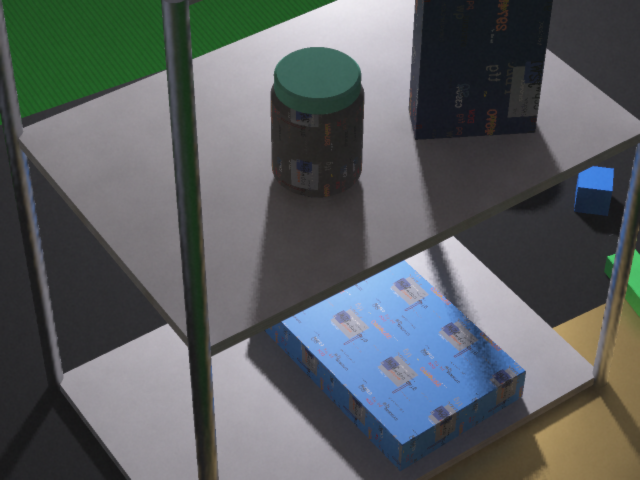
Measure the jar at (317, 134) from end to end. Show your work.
Real size: about 11.0 cm
Endpoints: (317, 47), (317, 197)
Size in pixels = 197 - 47 = 150 px
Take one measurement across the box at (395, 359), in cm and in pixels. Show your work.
Real size: about 14.5 cm
Endpoints: (342, 411), (452, 305)
Size in pixels = sqrt((452 - 342)^2 + (411 - 305)^2) = 153 px
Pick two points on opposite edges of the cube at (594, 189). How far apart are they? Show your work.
Real size: about 3.5 cm
Endpoints: (576, 187), (611, 192)
Size in pixels = sqrt((611 - 576)^2 + (192 - 187)^2) = 35 px
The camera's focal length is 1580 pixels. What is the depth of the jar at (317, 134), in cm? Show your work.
Distance = focal length * real size / size in pixels = 1580 * 11.0 / 150 = 115.9 cm
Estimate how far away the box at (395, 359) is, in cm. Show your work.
Distance = focal length * real size / size in pixels = 1580 * 14.5 / 153 = 149.7 cm
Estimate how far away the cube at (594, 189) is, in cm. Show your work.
Distance = focal length * real size / size in pixels = 1580 * 3.5 / 35 = 158.0 cm
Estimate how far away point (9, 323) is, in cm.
148.9
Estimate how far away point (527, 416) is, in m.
1.398
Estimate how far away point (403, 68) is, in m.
1.280
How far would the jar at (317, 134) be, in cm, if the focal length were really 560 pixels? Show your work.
Distance = focal length * real size / size in pixels = 560 * 11.0 / 150 = 41.1 cm
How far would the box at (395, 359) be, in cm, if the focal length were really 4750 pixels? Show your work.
Distance = focal length * real size / size in pixels = 4750 * 14.5 / 153 = 450.2 cm
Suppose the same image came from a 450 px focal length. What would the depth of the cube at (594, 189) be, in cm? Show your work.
Distance = focal length * real size / size in pixels = 450 * 3.5 / 35 = 45.0 cm
